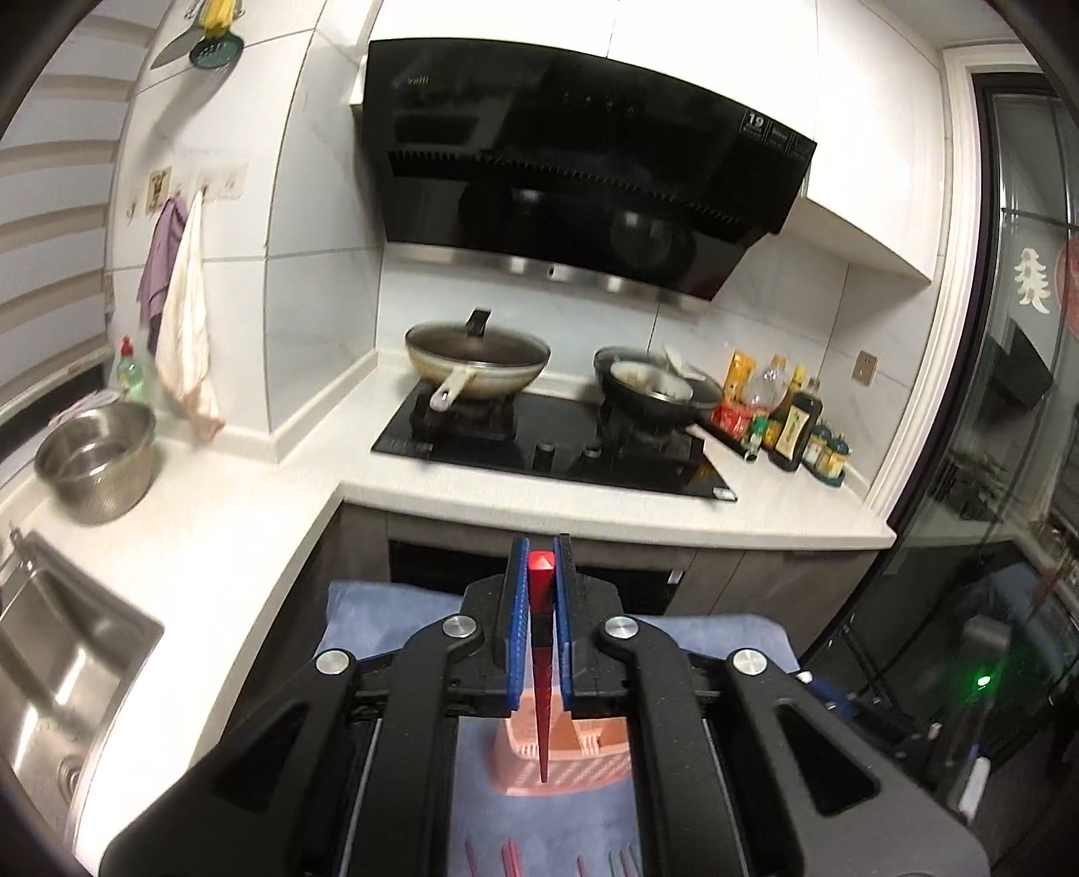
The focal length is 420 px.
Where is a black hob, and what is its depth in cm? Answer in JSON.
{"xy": [526, 434], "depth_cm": 92.3}
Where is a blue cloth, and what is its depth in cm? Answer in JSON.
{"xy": [372, 619], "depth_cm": 47.9}
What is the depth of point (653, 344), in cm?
116.7
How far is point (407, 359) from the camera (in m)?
1.158
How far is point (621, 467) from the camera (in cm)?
86.0
